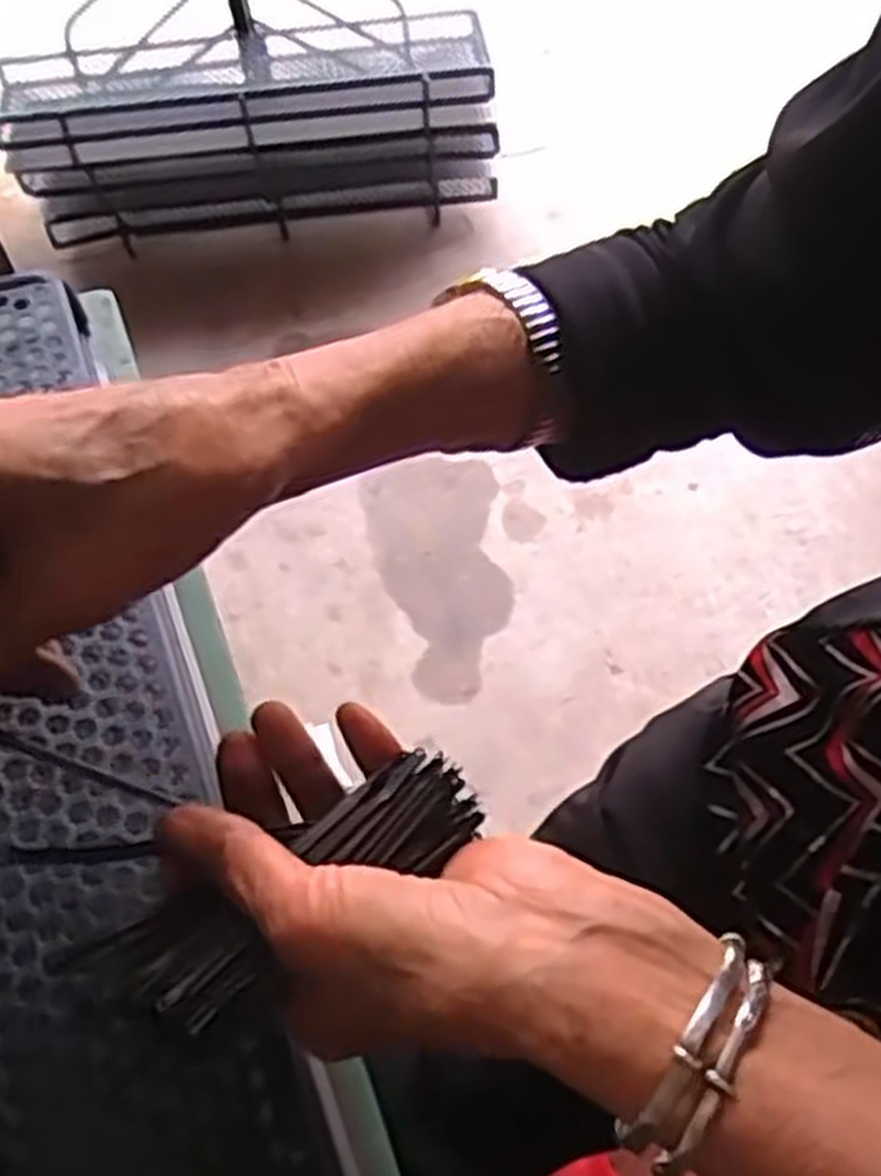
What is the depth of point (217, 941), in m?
0.303
